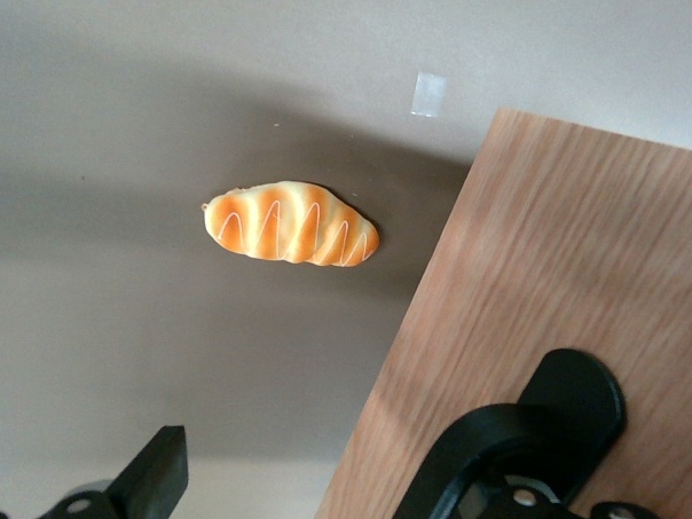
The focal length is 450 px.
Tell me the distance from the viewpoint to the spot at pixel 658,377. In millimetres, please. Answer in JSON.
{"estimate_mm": 109}
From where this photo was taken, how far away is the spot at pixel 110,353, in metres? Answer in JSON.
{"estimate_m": 0.363}
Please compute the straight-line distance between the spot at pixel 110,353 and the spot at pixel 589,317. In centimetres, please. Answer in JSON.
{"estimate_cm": 35.9}
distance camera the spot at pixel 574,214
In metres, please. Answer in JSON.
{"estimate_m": 0.140}
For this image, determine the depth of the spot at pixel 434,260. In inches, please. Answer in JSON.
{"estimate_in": 7.8}
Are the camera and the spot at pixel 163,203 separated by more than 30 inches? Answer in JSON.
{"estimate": false}
